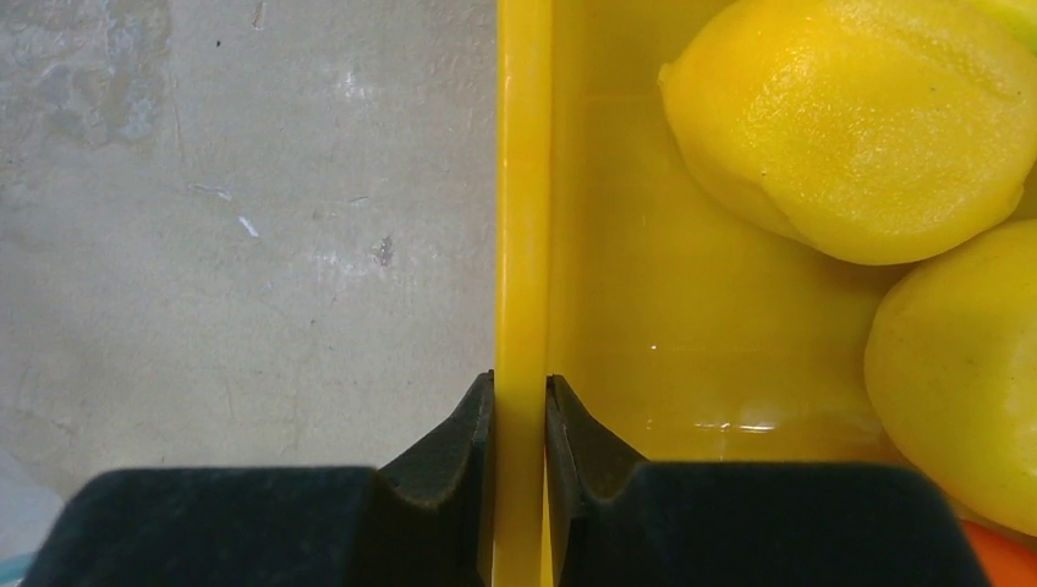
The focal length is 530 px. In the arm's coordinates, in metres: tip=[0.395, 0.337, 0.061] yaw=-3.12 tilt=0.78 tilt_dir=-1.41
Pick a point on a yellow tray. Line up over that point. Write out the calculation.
Yellow tray: pixel (696, 321)
Where the gripper would land: (538, 371)
Offset right in the image ≈ 0.052 m
Offset up in the image ≈ 0.018 m
Image right, in the arm's axes = (cos(yaw), sin(yaw)) = (cos(-3.12), sin(-3.12)) = (-1.000, -0.022)
Image up, in the arm's axes = (-sin(yaw), cos(yaw)) = (0.022, -1.000)
Move = offset right × image right + offset up × image up = 0.052 × (-1.000, -0.022) + 0.018 × (0.022, -1.000) = (-0.052, -0.019) m
Goal = tip + move = (0.395, 0.337) + (-0.052, -0.019) = (0.343, 0.318) m
Distance to move = √((-0.052)² + (-0.019)²) = 0.055 m
Lined up before the move (within 0.02 m)? 0.055 ≥ 0.02, so no
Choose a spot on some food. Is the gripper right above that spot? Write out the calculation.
Food: pixel (1005, 559)
Where the gripper would land: (538, 371)
Offset right in the image ≈ 0.121 m
Offset up in the image ≈ -0.038 m
Image right, in the arm's axes = (cos(yaw), sin(yaw)) = (cos(-3.12), sin(-3.12)) = (-1.000, -0.022)
Image up, in the arm's axes = (-sin(yaw), cos(yaw)) = (0.022, -1.000)
Move = offset right × image right + offset up × image up = 0.121 × (-1.000, -0.022) + (-0.038) × (0.022, -1.000) = (-0.122, 0.035) m
Goal = tip + move = (0.395, 0.337) + (-0.122, 0.035) = (0.273, 0.372) m
Distance to move = √((-0.122)² + 0.035²) = 0.127 m
Lined up (within 0.02 m)? 0.127 ≥ 0.02, so no
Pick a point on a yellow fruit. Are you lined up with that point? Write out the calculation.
Yellow fruit: pixel (851, 104)
Where the gripper would land: (538, 371)
Offset right in the image ≈ 0.073 m
Offset up in the image ≈ 0.067 m
Image right, in the arm's axes = (cos(yaw), sin(yaw)) = (cos(-3.12), sin(-3.12)) = (-1.000, -0.022)
Image up, in the arm's axes = (-sin(yaw), cos(yaw)) = (0.022, -1.000)
Move = offset right × image right + offset up × image up = 0.073 × (-1.000, -0.022) + 0.067 × (0.022, -1.000) = (-0.072, -0.069) m
Goal = tip + move = (0.395, 0.337) + (-0.072, -0.069) = (0.323, 0.268) m
Distance to move = √((-0.072)² + (-0.069)²) = 0.100 m
Lined up (within 0.02 m)? 0.100 ≥ 0.02, so no
